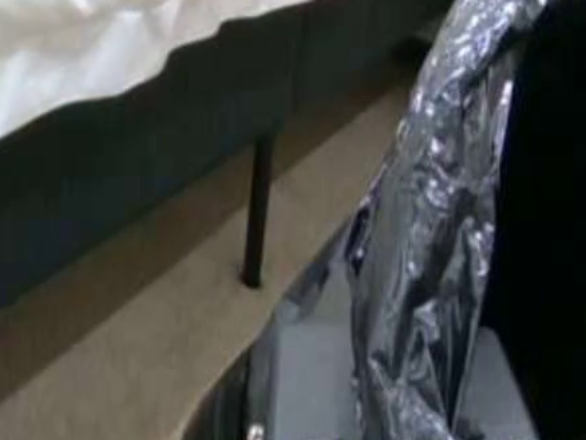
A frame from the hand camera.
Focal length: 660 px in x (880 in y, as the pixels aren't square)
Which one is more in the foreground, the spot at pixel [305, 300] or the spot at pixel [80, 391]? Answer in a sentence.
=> I'd say the spot at pixel [305, 300].
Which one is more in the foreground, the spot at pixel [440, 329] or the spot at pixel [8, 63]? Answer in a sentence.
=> I'd say the spot at pixel [440, 329].
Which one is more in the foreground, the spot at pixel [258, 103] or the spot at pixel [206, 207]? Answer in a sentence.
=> I'd say the spot at pixel [258, 103].
